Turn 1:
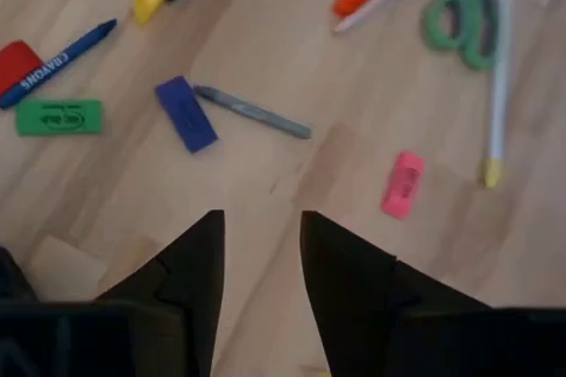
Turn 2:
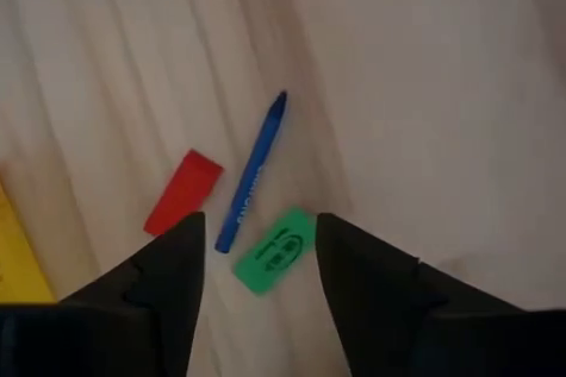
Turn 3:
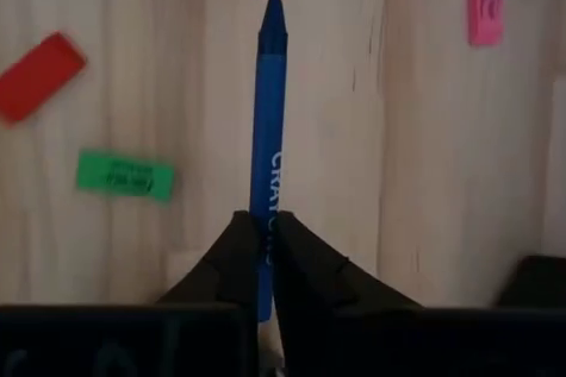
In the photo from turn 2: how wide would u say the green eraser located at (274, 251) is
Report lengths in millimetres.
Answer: About 20mm.
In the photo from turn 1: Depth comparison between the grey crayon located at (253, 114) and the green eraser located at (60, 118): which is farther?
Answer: The grey crayon.
